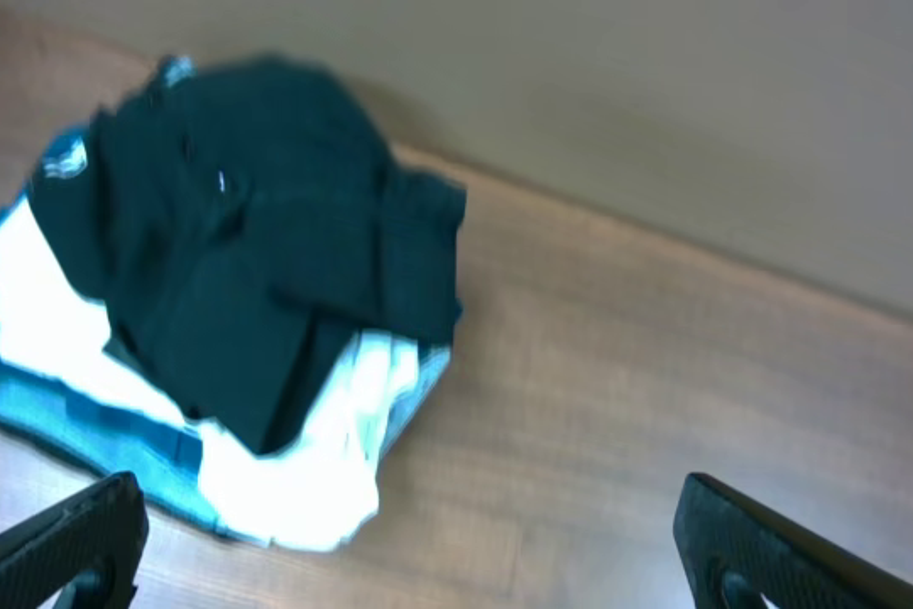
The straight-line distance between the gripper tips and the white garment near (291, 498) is 19.3 centimeters.
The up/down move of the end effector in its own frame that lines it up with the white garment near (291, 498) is 13.1 centimeters down.
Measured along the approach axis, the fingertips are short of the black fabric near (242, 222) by 17.9 centimeters.
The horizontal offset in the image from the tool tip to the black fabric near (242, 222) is 8.1 centimeters to the left.
